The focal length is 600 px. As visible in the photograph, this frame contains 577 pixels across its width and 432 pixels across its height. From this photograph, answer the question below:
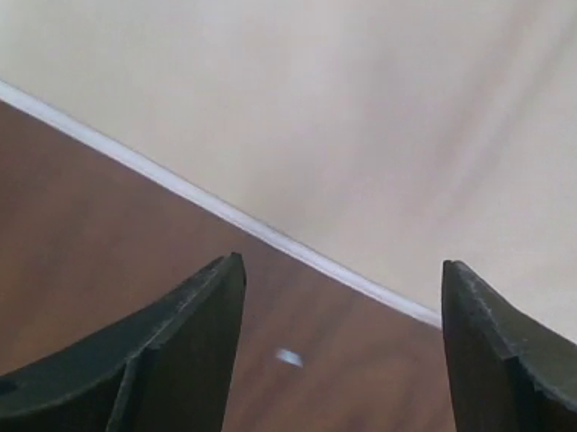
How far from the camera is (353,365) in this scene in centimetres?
29.0

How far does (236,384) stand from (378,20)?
18.4 cm

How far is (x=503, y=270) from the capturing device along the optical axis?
265 mm

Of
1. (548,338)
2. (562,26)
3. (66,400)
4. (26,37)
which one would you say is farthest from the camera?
(26,37)

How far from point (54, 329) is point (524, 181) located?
228 millimetres

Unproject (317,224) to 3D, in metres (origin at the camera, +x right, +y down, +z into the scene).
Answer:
(0.013, 0.003, 0.267)

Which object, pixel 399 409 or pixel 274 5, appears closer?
pixel 274 5

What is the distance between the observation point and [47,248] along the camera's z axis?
0.285m

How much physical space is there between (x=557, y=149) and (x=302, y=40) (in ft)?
0.390

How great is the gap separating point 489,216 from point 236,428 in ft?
0.537

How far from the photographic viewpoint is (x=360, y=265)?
271 millimetres

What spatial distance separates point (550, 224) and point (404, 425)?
125 mm

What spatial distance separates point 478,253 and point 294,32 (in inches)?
5.00

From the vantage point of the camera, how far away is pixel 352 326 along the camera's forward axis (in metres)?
0.283

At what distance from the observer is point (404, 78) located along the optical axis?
240mm

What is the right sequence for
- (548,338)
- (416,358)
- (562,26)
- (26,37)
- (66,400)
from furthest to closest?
(416,358), (26,37), (562,26), (548,338), (66,400)

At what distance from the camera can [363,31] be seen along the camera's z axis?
0.235 m

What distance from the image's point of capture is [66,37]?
25.0cm

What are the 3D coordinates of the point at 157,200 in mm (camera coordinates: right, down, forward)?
(-56, -7, 271)

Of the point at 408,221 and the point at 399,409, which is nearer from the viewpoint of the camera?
the point at 408,221

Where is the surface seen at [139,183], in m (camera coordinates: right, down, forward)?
(-0.064, -0.015, 0.269)

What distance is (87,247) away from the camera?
0.282m

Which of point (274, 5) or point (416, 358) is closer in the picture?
point (274, 5)
